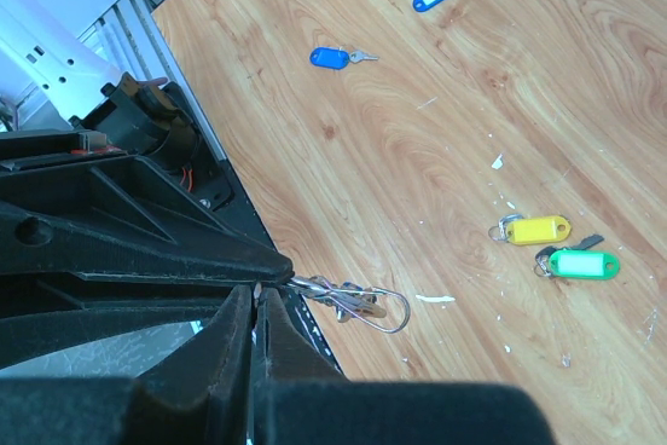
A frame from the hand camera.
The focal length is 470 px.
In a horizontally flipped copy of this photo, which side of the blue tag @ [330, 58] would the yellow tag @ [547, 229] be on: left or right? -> Left
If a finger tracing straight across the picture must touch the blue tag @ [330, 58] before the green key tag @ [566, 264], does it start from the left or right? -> Left
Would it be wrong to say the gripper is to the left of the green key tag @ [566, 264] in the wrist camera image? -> No
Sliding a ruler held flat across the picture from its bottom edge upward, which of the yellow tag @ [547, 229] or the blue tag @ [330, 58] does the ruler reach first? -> The yellow tag
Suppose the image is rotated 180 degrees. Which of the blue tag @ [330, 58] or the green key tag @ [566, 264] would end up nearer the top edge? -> The green key tag
